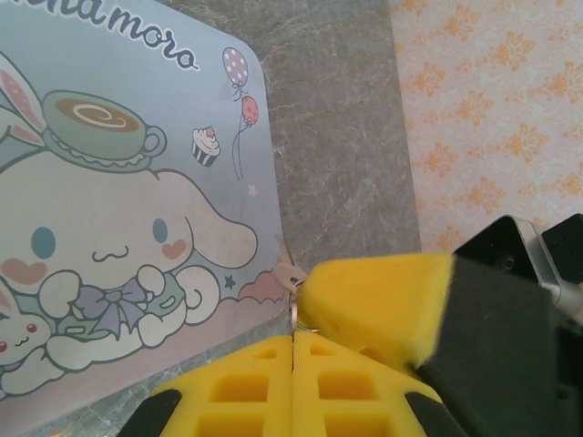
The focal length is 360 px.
Measured from the camera, the farther of the surface at (303, 190) and the surface at (172, 244) is the surface at (303, 190).
Looking through the camera, the surface at (429, 165) is about 24.3in away.
Relative to the camera, the surface at (543, 307) sits at a depth of 3.7in.
The surface at (105, 346) lies at roughly 4.1in from the camera.
The camera sees the surface at (358, 153) at a depth of 16.8in.
The depth of the surface at (271, 378) is 2.7in.
